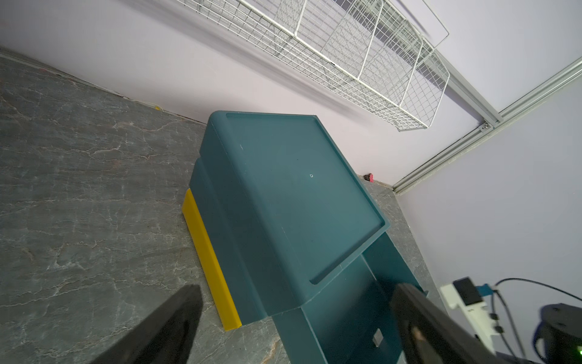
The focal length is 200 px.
Prompt: Looking at this photo, would you say the spot at 496,166 is nearer to the camera than the spot at 420,348? Reply YES or NO.
Response: NO

Prompt: Looking at this photo, would you say the spot at 471,243 is nearer to the camera than the spot at 316,199? Reply YES or NO.
Response: NO

Prompt: Looking at this photo, would you say the spot at 86,332 is nearer to the camera than the spot at 247,67? Reply YES or NO.
Response: YES

